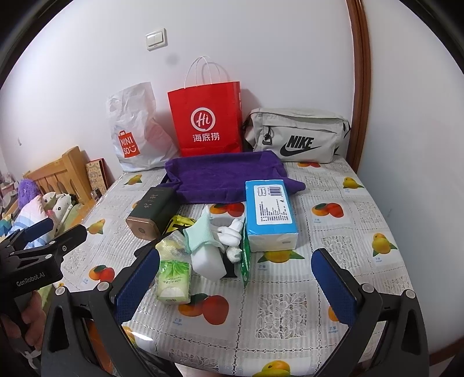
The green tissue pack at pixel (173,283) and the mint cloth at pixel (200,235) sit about 3.7 inches from each other.
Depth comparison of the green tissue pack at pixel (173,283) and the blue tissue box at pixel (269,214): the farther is the blue tissue box.
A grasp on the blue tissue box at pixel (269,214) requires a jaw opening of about 3.6 inches.
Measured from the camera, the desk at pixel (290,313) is 8.8 inches away.
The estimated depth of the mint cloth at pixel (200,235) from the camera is 11.2 inches.
